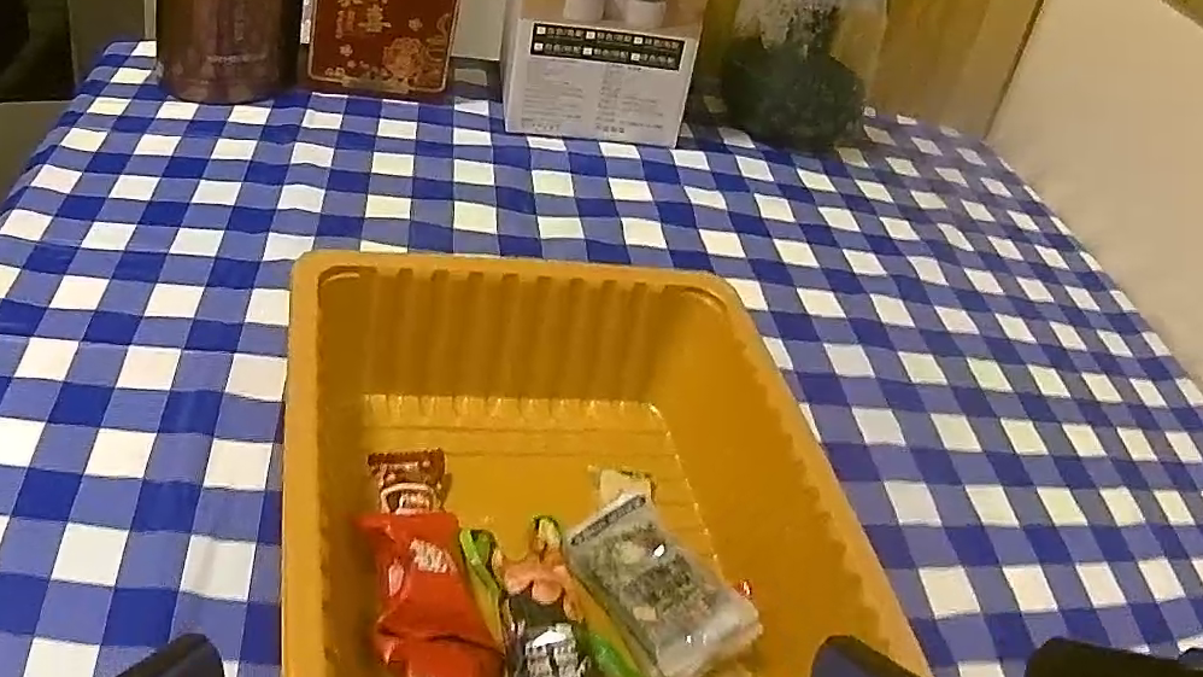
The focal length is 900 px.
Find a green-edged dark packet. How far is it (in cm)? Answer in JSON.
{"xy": [550, 664], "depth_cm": 30.7}
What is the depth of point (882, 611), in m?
0.30
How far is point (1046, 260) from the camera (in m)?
0.66
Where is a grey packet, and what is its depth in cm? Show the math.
Location: (658, 585)
Opposite edges: (613, 624), (701, 560)
Apparent span = √((701 − 613)² + (624 − 560)²) = 109 px
Physical span ≈ 4.2 cm
Depth = focal length × physical span ÷ apparent span = 900 × 4.2 ÷ 109 = 34.7 cm
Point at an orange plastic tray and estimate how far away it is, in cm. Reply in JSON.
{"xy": [520, 302], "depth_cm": 41.5}
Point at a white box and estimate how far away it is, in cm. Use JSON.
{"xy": [610, 6], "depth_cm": 57.8}
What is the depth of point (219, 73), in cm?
59.5
